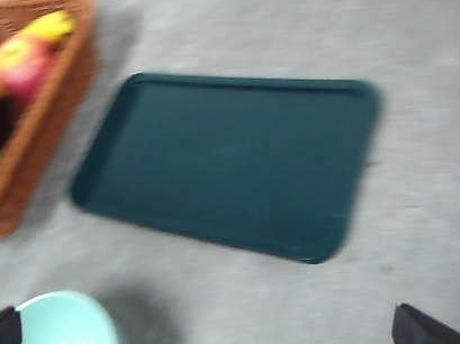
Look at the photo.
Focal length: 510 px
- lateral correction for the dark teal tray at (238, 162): Right.
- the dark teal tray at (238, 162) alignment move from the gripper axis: Right 3 cm and down 5 cm.
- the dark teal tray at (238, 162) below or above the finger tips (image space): Above.
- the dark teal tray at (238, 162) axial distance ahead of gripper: 31 cm.
